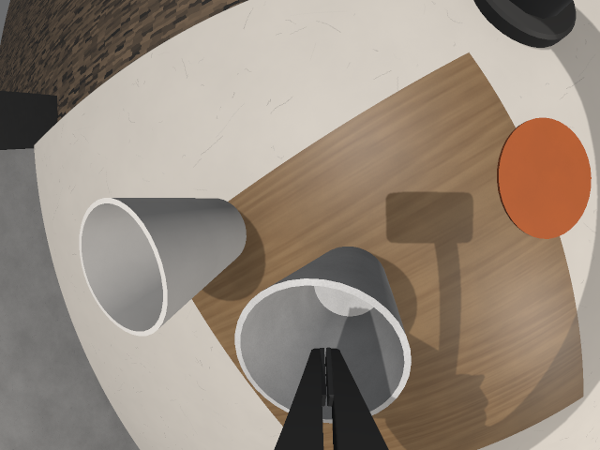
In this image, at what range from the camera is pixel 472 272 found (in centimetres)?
18.7

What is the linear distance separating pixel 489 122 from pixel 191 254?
21.0 centimetres

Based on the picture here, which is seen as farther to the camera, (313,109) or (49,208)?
(49,208)

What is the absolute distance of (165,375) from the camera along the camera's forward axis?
0.307 metres

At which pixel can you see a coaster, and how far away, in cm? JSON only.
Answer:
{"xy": [544, 178], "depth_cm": 15.5}

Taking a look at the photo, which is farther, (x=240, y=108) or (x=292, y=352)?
(x=240, y=108)

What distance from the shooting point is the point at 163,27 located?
48.64 inches

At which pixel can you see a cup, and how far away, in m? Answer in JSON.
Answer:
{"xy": [176, 244], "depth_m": 0.141}

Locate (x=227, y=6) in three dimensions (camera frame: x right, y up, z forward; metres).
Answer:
(-0.355, 1.069, 1.117)

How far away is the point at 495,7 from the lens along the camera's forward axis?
0.129 m

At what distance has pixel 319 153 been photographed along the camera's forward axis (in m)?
0.205

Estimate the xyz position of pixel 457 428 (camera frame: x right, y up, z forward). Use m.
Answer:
(0.155, -0.201, 0.210)

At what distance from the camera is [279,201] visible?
220 millimetres

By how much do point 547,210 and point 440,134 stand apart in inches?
3.93

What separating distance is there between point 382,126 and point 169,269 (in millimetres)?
161

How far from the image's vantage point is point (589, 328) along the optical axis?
157 mm

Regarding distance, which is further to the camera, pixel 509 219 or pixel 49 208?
pixel 49 208

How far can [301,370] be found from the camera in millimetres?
159

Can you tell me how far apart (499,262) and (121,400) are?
1.838 feet
